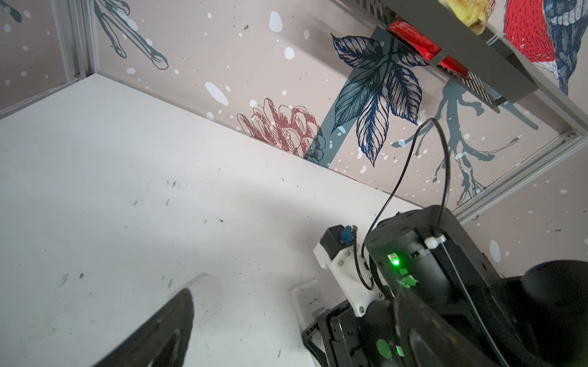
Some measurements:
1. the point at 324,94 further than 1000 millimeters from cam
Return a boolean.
False
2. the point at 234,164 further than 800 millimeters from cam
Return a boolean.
False
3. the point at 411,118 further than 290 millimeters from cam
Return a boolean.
True
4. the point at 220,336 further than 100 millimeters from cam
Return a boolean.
True
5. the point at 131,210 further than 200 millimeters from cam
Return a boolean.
True
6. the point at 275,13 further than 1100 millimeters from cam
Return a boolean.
False
